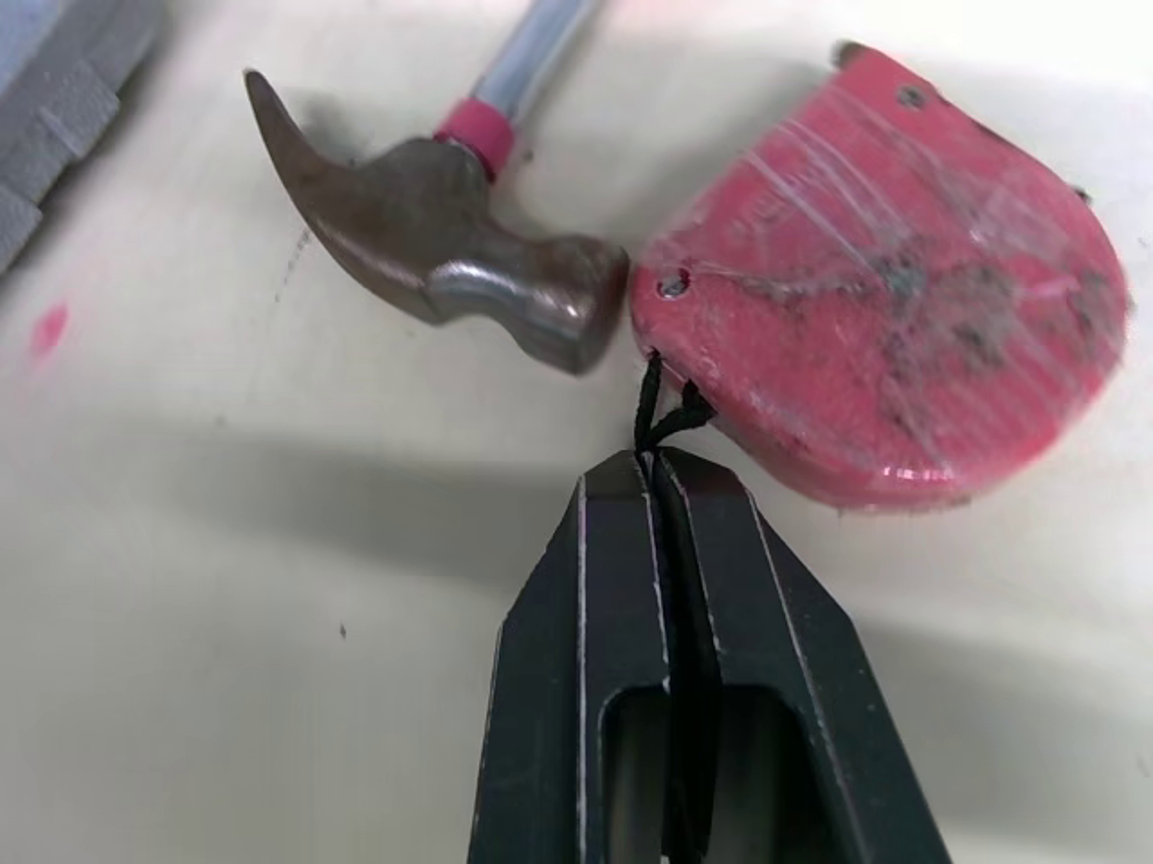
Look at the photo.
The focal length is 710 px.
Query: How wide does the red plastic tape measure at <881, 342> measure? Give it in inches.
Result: 2.0in.
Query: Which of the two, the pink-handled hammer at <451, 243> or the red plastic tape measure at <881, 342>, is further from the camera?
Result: The pink-handled hammer.
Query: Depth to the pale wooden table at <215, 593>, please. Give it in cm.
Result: 10.1cm.
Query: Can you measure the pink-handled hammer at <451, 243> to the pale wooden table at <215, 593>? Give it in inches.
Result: 2.4in.
